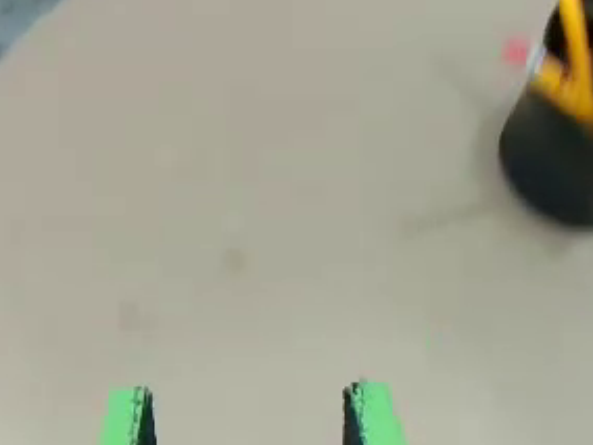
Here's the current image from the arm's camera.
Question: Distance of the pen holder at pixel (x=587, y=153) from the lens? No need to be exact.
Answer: About 11 in.

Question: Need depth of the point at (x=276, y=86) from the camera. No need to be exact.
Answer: It's about 15 in away.

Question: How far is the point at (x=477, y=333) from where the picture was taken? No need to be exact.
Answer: The camera is 14 in from the point at (x=477, y=333).

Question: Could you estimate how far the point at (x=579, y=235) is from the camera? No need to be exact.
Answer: Looks like 14 in.

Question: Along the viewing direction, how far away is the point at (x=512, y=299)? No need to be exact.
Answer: About 14 in from the camera.

